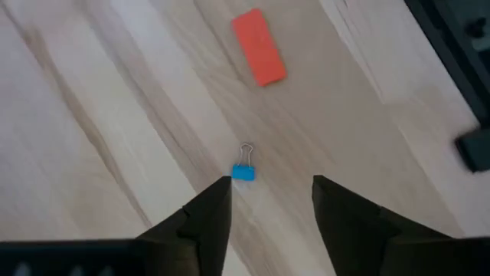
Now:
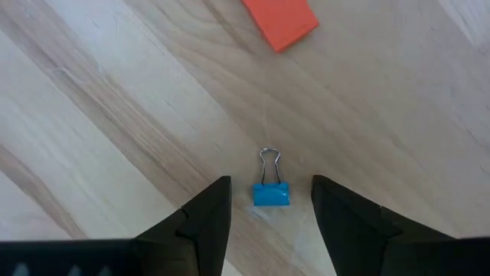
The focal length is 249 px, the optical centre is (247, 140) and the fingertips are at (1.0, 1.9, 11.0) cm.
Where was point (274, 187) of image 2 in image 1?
[245, 168]
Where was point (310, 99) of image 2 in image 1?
[276, 118]
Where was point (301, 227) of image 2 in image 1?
[260, 198]
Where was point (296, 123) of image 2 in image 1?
[265, 131]
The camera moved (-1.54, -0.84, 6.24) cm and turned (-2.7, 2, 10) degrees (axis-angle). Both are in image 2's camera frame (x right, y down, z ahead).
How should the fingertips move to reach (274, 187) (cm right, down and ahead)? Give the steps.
Same point in image 1: (245, 168)
Lens distortion: small
Without the rotation = (245, 168) rotated by (2.7, -2, -10) degrees = (240, 157)
Parallax in x = 240 - 274 = -34 px
Pixels from centre = 240 - 247 = -7 px
Depth = (focal length * move right - pixels from centre * move ahead) / parallax = (249 * (-1.54) - (-7) * 6.24) / (-34) = (-383.46 - (-43.68)) / (-34) = -339.78 / (-34) = 10.0 cm
Right of the camera = (x - centre x) * depth / focal length = (274 - 247) * 10.0 / 249 = 1.1 cm
Down from the camera = (y - centre y) * depth / focal length = (187 - 140) * 10.0 / 249 = 1.9 cm
From the fingertips = (right, down, depth) - fingertips = (1.1, 1.9, 10.0) - (1.0, 1.9, 11.0) = (0.1, 0.0, -1.0) cm
Between the fingers? yes
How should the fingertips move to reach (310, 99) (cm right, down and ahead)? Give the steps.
Same point in image 1: (276, 118)
Lens distortion: small
Without the rotation = (276, 118) rotated by (2.7, -2, -10) degrees = (262, 102)
Parallax in x = 262 - 310 = -48 px
Pixels from centre = 262 - 247 = 15 px
Depth = (focal length * move right - pixels from centre * move ahead) / parallax = (249 * (-1.54) - 15 * 6.24) / (-48) = (-383.46 - 93.6) / (-48) = -477.06 / (-48) = 9.9 cm
Right of the camera = (x - centre x) * depth / focal length = (310 - 247) * 9.9 / 249 = 2.5 cm
Down from the camera = (y - centre y) * depth / focal length = (99 - 140) * 9.9 / 249 = -1.6 cm
From the fingertips = (right, down, depth) - fingertips = (2.5, -1.6, 9.9) - (1.0, 1.9, 11.0) = (1.5, -3.5, -1.1) cm
Between the fingers? no
